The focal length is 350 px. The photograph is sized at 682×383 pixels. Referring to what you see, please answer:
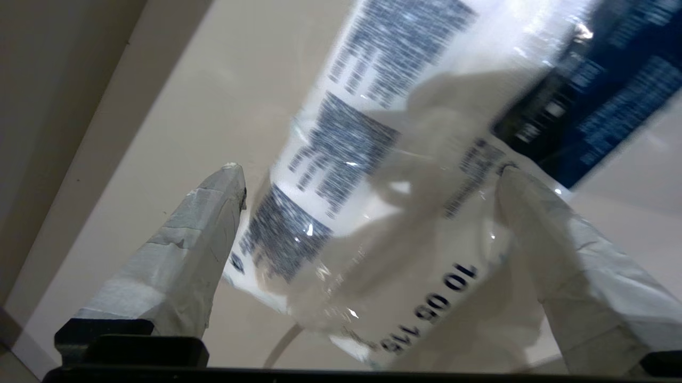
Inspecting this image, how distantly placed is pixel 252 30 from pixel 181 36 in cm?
3.8

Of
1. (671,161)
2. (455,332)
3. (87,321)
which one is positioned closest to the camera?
(87,321)

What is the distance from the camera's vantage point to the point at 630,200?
13.6 centimetres

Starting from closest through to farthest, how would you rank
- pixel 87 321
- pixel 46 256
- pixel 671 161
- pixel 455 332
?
pixel 87 321
pixel 671 161
pixel 455 332
pixel 46 256

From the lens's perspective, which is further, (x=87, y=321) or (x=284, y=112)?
(x=284, y=112)

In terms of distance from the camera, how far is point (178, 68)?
0.558 feet

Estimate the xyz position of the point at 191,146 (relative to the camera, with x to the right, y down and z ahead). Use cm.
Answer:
(-8.0, -2.8, 18.6)

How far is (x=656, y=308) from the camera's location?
78 millimetres

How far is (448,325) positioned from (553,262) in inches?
3.58

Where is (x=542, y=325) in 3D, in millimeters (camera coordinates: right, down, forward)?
(96, 60, 163)

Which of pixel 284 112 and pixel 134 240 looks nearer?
pixel 284 112

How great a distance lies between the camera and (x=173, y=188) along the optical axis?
201 mm

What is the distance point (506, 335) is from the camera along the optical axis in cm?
17.0

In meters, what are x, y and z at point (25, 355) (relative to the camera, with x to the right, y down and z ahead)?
(-0.302, 0.150, 0.329)

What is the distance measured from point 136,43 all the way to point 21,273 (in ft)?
0.768

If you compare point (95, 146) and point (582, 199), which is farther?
point (95, 146)

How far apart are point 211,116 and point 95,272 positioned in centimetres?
16.6

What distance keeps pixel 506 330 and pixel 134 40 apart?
23.4cm

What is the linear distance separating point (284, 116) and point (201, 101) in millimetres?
46

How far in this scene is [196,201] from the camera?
0.110m

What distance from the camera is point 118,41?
17.0 cm

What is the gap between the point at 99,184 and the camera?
8.43 inches

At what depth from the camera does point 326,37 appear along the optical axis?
14.7cm
